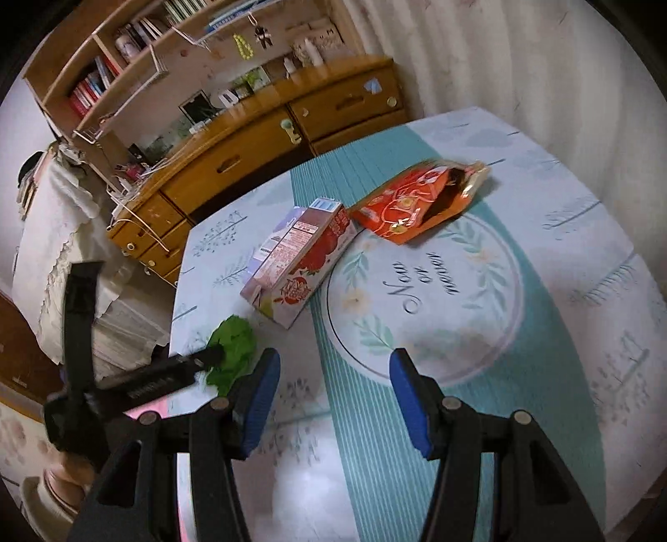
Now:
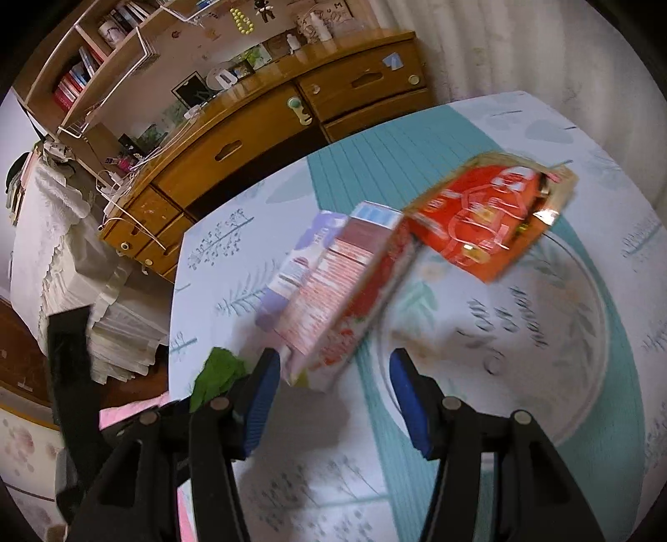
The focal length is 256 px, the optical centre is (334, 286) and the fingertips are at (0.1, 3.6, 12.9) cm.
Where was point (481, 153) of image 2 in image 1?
[421, 161]
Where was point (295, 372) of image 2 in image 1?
[262, 302]
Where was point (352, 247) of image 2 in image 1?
[307, 224]
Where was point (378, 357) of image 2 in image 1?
[326, 302]
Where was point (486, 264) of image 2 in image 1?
[402, 234]
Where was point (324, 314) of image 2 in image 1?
[284, 264]
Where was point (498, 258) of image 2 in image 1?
[413, 230]
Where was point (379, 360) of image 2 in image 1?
[327, 305]
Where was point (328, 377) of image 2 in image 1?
[289, 315]
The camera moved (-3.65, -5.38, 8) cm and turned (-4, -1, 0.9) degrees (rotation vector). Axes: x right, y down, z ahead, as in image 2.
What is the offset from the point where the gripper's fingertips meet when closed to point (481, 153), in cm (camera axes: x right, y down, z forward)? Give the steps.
Same point in image 1: (421, 161)
Lens distortion: too large to triangulate
Depth by eye ~ 22.3 cm
Right of the camera ~ 16.5 cm
Down from the camera ~ -15.0 cm
From the fingertips = (right, down, depth) - fingertips = (16.5, -15.0, 22.3) - (0.1, 3.6, 12.9) = (16.4, -18.6, 9.4) cm
Would closing now pinch that exact spot? no
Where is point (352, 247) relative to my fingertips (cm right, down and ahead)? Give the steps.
Same point in image 1: (307, 224)
Lens distortion: small
Without the rotation = (307, 224) rotated by (4, 1, -0.9) degrees = (310, 205)
Disparity in x = 310 - 352 = -42 px
Pixels from centre = 310 - 334 = -24 px
Depth = (focal length * move right - pixels from centre * move ahead) / disparity = (256 * (-3.65) - (-24) * 8) / (-42) = (-934.4 - (-192)) / (-42) = -742.4 / (-42) = 17.7 cm
Right of the camera = (x - centre x) * depth / focal length = (352 - 334) * 17.7 / 256 = 1.2 cm
Down from the camera = (y - centre y) * depth / focal length = (247 - 286) * 17.7 / 256 = -2.7 cm
From the fingertips = (right, down, depth) - fingertips = (1.2, -2.7, 17.7) - (0.1, 3.6, 12.9) = (1.1, -6.3, 4.8) cm
Would closing now pinch that exact spot? no
